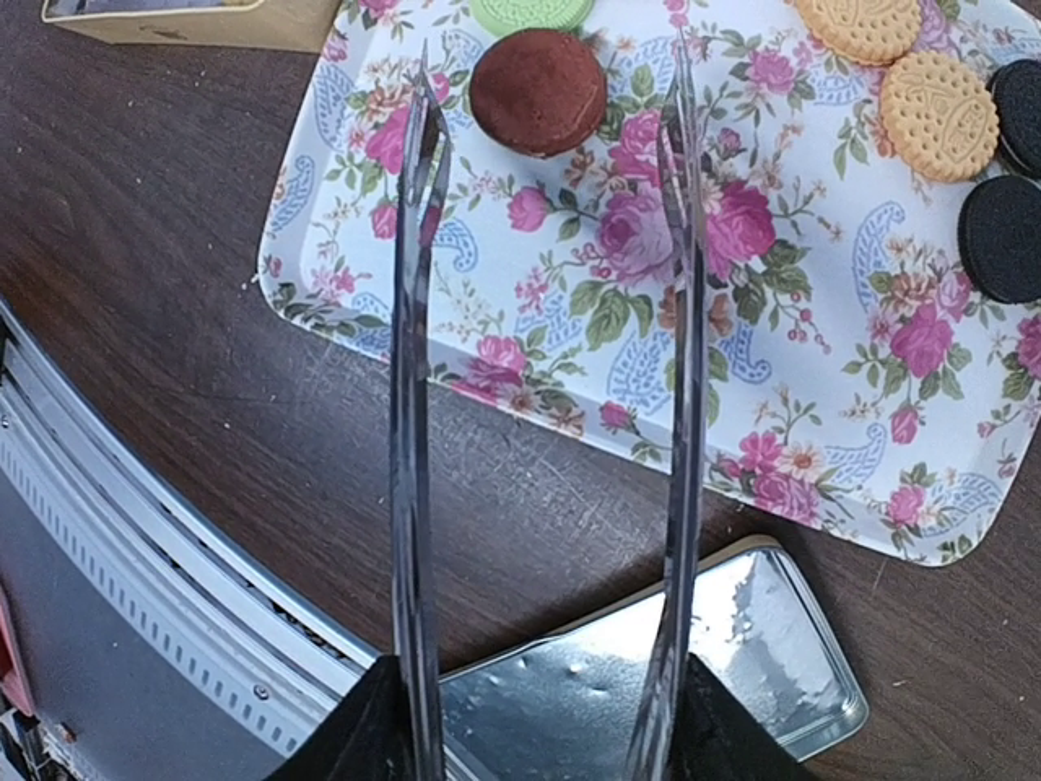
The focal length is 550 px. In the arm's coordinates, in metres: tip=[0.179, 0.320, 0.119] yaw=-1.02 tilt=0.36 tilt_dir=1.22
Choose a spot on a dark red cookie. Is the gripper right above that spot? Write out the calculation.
Dark red cookie: at (540, 82)
Going straight down, the gripper lands at: (604, 497)
Offset right in the image ≈ -0.015 m
Offset up in the image ≈ 0.140 m
Image right, in the arm's axes = (cos(yaw), sin(yaw)) = (cos(-1.02), sin(-1.02)) = (0.523, -0.852)
Image up, in the arm's axes = (-sin(yaw), cos(yaw)) = (0.852, 0.523)
Move = offset right * image right + offset up * image up = -0.015 * (0.523, -0.852) + 0.140 * (0.852, 0.523) = (0.111, 0.086) m
New position = tip + move = (0.179, 0.320) + (0.111, 0.086) = (0.290, 0.406) m
Length of the move = sqrt(0.111^2 + 0.086^2) = 0.140 m
Lined up (within 0.02 m)? 0.140 >= 0.02, so no
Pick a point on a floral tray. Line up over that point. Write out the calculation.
Floral tray: at (875, 407)
Going straight down, the gripper lands at: (604, 497)
Offset right in the image ≈ 0.098 m
Offset up in the image ≈ 0.035 m
Image right, in the arm's axes = (cos(yaw), sin(yaw)) = (cos(-1.02), sin(-1.02)) = (0.523, -0.852)
Image up, in the arm's axes = (-sin(yaw), cos(yaw)) = (0.852, 0.523)
Move = offset right * image right + offset up * image up = 0.098 * (0.523, -0.852) + 0.035 * (0.852, 0.523) = (0.081, -0.065) m
New position = tip + move = (0.179, 0.320) + (0.081, -0.065) = (0.260, 0.255) m
Length of the move = sqrt(0.081^2 + (-0.065)^2) = 0.104 m
Lined up already (within 0.02 m)? 0.104 >= 0.02, so no
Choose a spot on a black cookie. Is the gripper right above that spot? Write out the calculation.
Black cookie: at (999, 223)
Going straight down, the gripper lands at: (604, 497)
Offset right in the image ≈ 0.144 m
Offset up in the image ≈ 0.101 m
Image right, in the arm's axes = (cos(yaw), sin(yaw)) = (cos(-1.02), sin(-1.02)) = (0.523, -0.852)
Image up, in the arm's axes = (-sin(yaw), cos(yaw)) = (0.852, 0.523)
Move = offset right * image right + offset up * image up = 0.144 * (0.523, -0.852) + 0.101 * (0.852, 0.523) = (0.161, -0.070) m
New position = tip + move = (0.179, 0.320) + (0.161, -0.070) = (0.340, 0.250) m
Length of the move = sqrt(0.161^2 + (-0.070)^2) = 0.176 m
Lined up (within 0.02 m)? 0.176 >= 0.02, so no
